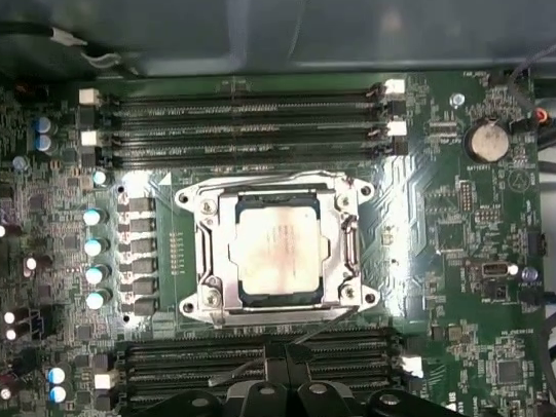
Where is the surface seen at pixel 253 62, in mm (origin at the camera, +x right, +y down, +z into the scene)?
(-12, -72, 199)

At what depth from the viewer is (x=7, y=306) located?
199mm

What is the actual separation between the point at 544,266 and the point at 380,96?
0.14 m

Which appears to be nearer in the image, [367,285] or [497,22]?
[497,22]

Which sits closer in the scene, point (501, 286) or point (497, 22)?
point (497, 22)

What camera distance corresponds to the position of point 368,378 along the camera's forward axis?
0.21 metres

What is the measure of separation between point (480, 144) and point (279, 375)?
16.1cm

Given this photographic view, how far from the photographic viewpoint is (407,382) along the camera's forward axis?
200 millimetres

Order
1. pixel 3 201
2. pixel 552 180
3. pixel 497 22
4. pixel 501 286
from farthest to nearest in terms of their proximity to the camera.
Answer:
pixel 552 180
pixel 501 286
pixel 3 201
pixel 497 22

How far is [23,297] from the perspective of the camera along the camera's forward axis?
7.86 inches

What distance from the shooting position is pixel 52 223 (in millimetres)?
201

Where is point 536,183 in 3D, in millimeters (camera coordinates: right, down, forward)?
(140, -14, 224)

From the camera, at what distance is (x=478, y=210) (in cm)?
22.1

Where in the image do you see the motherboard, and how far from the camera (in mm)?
(446, 233), 219 mm

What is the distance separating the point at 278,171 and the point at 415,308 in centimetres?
10.2

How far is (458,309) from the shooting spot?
0.22m

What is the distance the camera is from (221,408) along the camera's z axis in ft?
0.35

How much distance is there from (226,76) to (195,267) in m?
0.10
